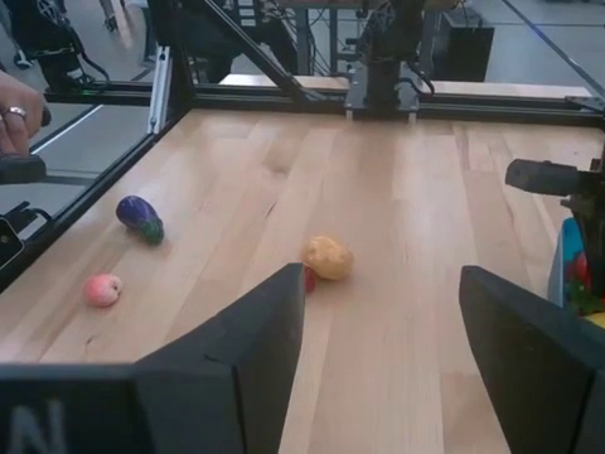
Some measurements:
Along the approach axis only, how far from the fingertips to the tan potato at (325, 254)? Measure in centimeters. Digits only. 25.8
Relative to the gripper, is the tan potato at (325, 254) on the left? Yep.
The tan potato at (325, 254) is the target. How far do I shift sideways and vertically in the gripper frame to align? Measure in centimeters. left 2.5 / down 10.7
